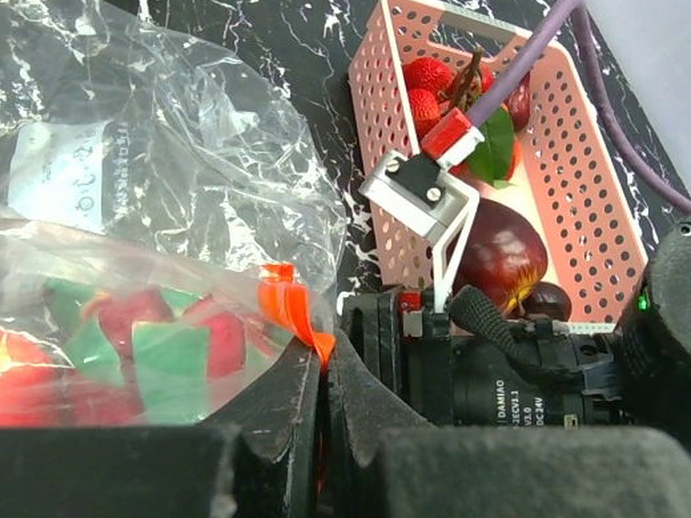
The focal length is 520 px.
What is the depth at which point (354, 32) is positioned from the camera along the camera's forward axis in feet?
1.687

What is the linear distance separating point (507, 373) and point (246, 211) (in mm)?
235

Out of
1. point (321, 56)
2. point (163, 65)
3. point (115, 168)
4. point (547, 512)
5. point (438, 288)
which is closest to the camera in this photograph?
point (547, 512)

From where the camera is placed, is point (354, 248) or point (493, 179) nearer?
point (354, 248)

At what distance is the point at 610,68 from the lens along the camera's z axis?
0.717 metres

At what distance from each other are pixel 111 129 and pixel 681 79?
28.60 inches

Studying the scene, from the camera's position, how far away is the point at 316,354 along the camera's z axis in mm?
120

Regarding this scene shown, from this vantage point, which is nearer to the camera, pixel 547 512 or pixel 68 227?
pixel 547 512

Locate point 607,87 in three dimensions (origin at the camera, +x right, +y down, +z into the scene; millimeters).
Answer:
(341, -223, 689)

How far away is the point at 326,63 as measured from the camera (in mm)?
479

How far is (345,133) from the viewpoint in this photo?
0.451m

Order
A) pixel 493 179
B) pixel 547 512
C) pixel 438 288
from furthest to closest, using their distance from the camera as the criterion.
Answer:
pixel 493 179
pixel 438 288
pixel 547 512

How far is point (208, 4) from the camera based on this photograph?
0.445 meters

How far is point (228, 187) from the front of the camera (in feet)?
1.233

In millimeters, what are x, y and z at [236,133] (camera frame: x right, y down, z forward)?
(-84, -96, 399)

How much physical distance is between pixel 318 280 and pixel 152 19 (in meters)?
0.249

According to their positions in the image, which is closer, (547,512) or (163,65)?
(547,512)

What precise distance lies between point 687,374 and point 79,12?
43.5 cm

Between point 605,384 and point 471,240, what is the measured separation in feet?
0.466

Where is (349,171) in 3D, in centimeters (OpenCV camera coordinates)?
(0.3, -7.2, 43.5)

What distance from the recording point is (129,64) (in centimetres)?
38.5

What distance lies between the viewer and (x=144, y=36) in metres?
0.402
